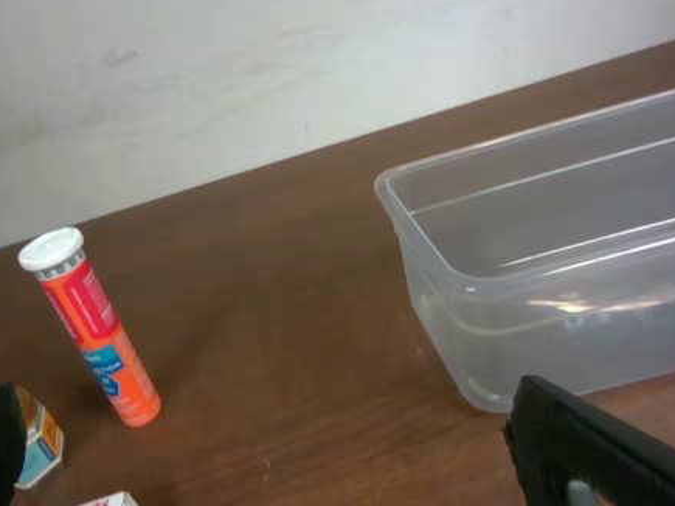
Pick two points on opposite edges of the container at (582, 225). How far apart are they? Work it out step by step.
Real size ≈ 15.6 cm
Edges: (569, 120), (640, 379)
Apparent size = √((640 - 569)² + (379 - 120)²) = 269 px
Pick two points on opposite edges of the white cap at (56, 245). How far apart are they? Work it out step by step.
Real size ≈ 3.3 cm
Edges: (20, 264), (80, 234)
Apparent size = √((80 - 20)² + (264 - 234)²) = 67 px
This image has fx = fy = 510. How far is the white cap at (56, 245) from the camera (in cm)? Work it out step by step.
Depth = focal length · real size / apparent size = 510 · 3.3 / 67 = 25.1 cm
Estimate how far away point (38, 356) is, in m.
0.42
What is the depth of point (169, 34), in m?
0.55
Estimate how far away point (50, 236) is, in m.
0.27
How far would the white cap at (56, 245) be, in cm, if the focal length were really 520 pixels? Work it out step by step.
Depth = focal length · real size / apparent size = 520 · 3.3 / 67 = 25.6 cm
